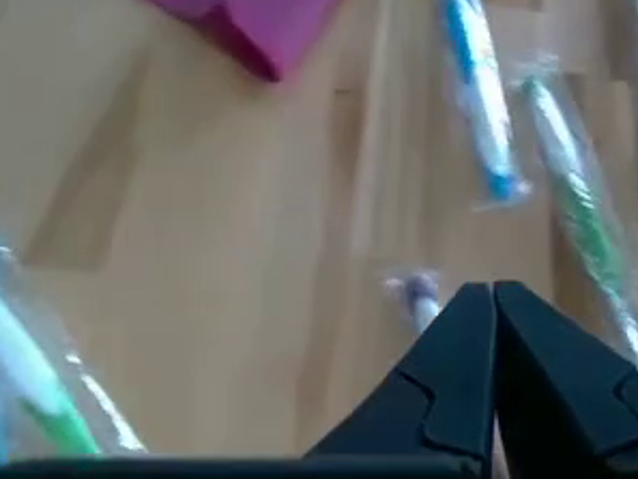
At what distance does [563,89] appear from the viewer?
32.5cm

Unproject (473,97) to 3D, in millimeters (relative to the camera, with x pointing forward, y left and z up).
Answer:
(314, -72, 66)

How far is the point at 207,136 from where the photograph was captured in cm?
31.5

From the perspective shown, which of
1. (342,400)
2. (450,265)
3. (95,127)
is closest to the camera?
(342,400)

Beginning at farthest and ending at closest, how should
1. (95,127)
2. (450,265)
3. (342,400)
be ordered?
(95,127) > (450,265) > (342,400)

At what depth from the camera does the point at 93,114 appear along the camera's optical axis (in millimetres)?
320

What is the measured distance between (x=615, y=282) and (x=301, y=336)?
129 millimetres

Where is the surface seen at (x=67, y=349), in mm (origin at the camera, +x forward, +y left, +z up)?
(276, 90, -39)

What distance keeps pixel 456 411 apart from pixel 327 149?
25.4 cm

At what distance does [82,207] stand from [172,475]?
0.915 feet

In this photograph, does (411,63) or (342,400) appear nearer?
(342,400)

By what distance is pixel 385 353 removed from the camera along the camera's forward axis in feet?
0.90

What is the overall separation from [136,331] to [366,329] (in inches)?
3.39

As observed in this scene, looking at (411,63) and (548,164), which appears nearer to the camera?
(548,164)

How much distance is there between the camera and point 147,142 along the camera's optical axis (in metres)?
0.31

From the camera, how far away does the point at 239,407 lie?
266 millimetres

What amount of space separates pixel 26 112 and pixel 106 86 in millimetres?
34

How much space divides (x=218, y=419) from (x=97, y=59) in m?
0.17

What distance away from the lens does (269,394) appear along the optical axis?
0.27 m

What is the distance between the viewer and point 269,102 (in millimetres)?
323

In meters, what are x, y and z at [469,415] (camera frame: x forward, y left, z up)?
(0.064, -0.014, -0.016)

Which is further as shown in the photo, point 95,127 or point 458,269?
point 95,127

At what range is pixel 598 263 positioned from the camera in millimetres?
279
